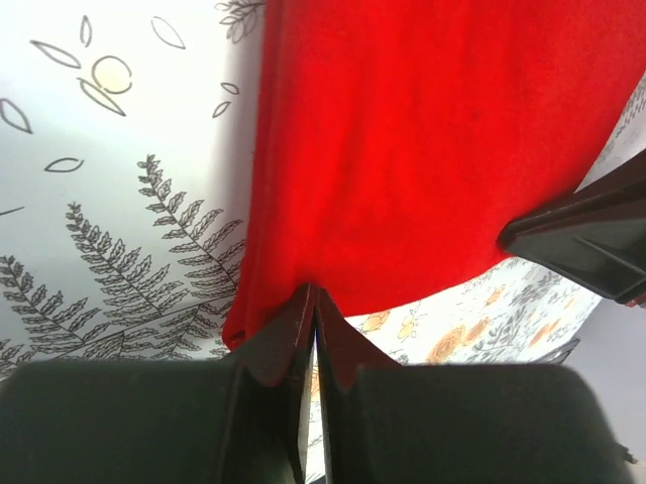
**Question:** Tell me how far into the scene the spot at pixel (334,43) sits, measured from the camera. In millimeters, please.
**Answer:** It's roughly 102 mm from the lens.

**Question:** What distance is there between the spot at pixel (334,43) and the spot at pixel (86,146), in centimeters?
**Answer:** About 6.5 cm.

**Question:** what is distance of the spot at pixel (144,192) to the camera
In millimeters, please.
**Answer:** Around 96 mm.

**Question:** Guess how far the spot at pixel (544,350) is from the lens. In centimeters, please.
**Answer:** 56.4 cm from the camera.

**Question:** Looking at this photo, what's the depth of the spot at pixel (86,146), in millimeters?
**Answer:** 83 mm from the camera.

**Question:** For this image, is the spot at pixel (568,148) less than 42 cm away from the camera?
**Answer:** Yes

